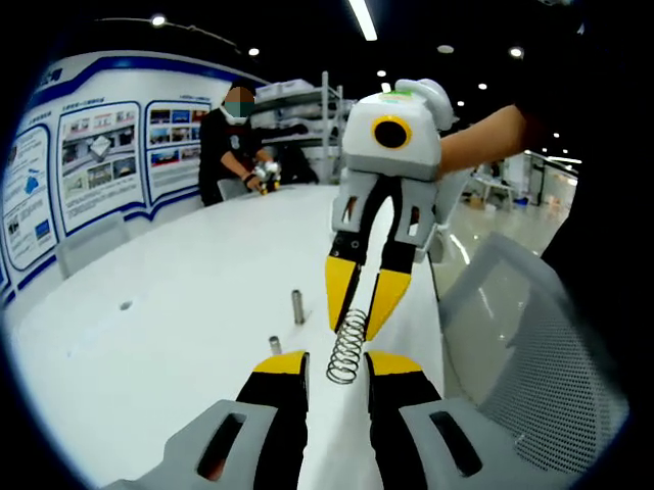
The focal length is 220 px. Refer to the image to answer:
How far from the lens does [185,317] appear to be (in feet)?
0.998

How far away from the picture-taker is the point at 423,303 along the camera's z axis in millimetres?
352

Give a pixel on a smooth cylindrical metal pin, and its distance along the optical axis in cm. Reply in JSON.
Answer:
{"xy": [297, 307], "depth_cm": 30.3}

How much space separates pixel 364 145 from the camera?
144 millimetres

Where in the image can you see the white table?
(153, 336)

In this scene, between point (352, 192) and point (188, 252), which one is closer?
point (352, 192)

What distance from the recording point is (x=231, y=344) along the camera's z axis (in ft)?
0.878

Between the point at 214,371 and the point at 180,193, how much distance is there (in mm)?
2417

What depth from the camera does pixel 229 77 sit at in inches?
79.45

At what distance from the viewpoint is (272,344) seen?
21.0 centimetres

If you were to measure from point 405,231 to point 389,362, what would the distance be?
0.091 m

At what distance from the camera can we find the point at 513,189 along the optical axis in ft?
12.415

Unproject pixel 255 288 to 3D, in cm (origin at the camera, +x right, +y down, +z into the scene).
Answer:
(-15.1, 7.5, 40.1)

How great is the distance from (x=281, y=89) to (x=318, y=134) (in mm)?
850

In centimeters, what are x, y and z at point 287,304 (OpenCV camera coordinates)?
(-7.8, 9.4, 35.8)

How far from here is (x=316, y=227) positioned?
29.06 inches

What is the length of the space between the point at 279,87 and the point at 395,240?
2.813 metres

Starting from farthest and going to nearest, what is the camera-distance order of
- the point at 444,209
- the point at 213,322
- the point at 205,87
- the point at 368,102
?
the point at 205,87, the point at 444,209, the point at 213,322, the point at 368,102

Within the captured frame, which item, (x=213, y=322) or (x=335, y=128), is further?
(x=335, y=128)
